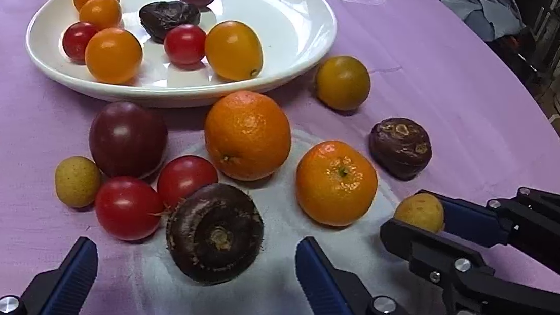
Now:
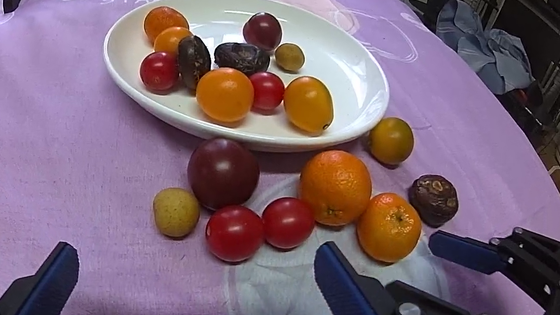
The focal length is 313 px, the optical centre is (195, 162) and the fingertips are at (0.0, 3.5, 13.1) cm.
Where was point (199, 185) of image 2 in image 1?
[97, 153]
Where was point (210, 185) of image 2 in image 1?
[107, 152]
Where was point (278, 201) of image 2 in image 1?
[177, 161]
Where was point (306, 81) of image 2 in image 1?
[228, 26]
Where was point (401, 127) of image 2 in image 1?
[352, 65]
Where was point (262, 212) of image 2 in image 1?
[159, 175]
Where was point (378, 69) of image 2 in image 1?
[325, 4]
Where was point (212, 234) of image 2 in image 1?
[100, 204]
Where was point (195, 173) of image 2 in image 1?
[94, 140]
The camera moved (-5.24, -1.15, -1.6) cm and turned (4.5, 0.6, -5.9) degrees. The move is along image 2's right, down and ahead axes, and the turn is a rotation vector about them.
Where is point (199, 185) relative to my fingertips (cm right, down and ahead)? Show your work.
Same point in image 1: (97, 153)
Lens distortion: small
Without the rotation = (97, 153) rotated by (-4.5, -0.6, 5.9) degrees = (94, 167)
Shift in x = 94 − 199 = -105 px
Pixels from centre = 94 − 195 = -101 px
Depth = (focal length × move right − pixels from centre × move ahead) / shift = (313 × (-5.24) − (-101) × (-1.6)) / (-105) = (-1640.12 − 161.6) / (-105) = -1801.72 / (-105) = 17.2 cm
Right of the camera = (x − centre x) × depth / focal length = (199 − 195) × 17.2 / 313 = 0.2 cm
Down from the camera = (y − centre y) × depth / focal length = (185 − 162) × 17.2 / 313 = 1.3 cm
Offset = (right, down, depth) − fingertips = (0.2, 1.3, 17.2) − (0.0, 3.5, 13.1) = (0.2, -2.2, 4.1) cm
Between the fingers? no
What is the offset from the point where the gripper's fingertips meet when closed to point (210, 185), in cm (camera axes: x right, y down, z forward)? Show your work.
Same point in image 1: (107, 152)
Lens distortion: small
Without the rotation = (107, 152) rotated by (-4.5, -0.6, 5.9) degrees = (104, 167)
Shift in x = 104 − 210 = -106 px
Pixels from centre = 104 − 195 = -91 px
Depth = (focal length × move right − pixels from centre × move ahead) / shift = (313 × (-5.24) − (-91) × (-1.6)) / (-106) = (-1640.12 − 145.6) / (-106) = -1785.72 / (-106) = 16.8 cm
Right of the camera = (x − centre x) × depth / focal length = (210 − 195) × 16.8 / 313 = 0.8 cm
Down from the camera = (y − centre y) × depth / focal length = (185 − 162) × 16.8 / 313 = 1.2 cm
Offset = (right, down, depth) − fingertips = (0.8, 1.2, 16.8) − (0.0, 3.5, 13.1) = (0.8, -2.3, 3.7) cm
Between the fingers? no
